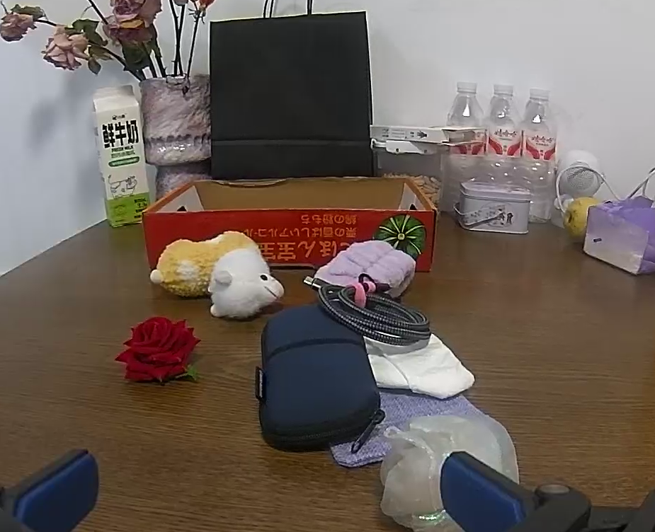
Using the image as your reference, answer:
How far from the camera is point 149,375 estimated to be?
35.5cm

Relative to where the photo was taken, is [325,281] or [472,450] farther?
[325,281]

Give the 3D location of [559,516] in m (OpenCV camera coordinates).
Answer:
(0.040, 0.040, 0.075)

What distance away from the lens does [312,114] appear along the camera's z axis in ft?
2.564

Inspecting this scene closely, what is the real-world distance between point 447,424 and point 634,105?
843 millimetres

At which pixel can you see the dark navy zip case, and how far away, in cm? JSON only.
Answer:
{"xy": [316, 387], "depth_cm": 30.2}

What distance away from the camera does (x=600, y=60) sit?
0.784 m

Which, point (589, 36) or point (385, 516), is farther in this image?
point (589, 36)

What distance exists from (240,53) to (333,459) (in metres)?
0.672

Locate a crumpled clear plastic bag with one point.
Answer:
(440,458)

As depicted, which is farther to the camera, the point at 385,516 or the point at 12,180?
the point at 12,180

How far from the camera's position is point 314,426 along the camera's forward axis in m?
0.279

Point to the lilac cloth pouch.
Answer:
(412, 422)

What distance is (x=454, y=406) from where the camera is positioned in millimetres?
322

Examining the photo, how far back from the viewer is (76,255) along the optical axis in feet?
2.220

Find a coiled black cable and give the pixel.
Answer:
(377, 316)

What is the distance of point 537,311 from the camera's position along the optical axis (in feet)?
1.594

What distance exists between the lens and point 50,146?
975 millimetres

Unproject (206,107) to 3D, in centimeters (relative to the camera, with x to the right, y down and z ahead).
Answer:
(-19.1, -26.3, 81.9)

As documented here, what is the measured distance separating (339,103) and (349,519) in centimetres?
64.5

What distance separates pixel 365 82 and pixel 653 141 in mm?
539
